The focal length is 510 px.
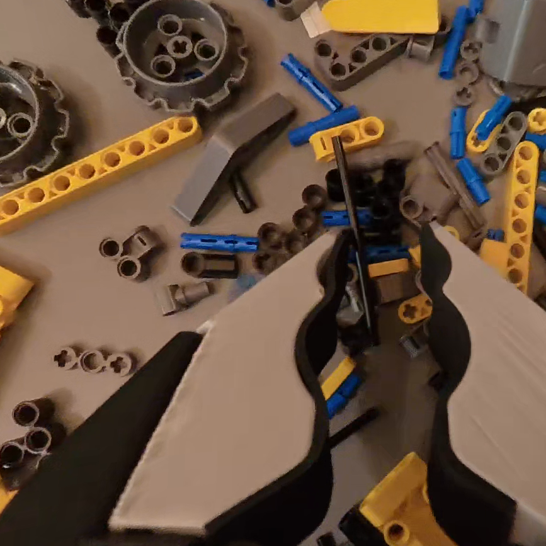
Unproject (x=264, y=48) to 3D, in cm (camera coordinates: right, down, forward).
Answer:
(0.0, -7.4, 17.5)

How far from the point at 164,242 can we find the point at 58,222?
3.3 cm

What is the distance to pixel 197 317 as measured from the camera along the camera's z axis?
0.166m

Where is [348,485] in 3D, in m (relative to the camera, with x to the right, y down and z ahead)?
(0.024, 0.065, 0.152)

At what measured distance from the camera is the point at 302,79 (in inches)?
6.55

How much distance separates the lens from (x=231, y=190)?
0.554ft

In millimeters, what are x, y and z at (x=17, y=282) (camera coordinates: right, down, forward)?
(-70, 3, 167)

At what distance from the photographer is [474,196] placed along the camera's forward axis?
6.07 inches

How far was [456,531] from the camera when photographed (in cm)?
7.0

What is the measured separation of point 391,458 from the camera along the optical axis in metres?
0.151

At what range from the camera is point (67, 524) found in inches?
2.75

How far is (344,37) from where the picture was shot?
169 mm

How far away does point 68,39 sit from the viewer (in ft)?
0.606
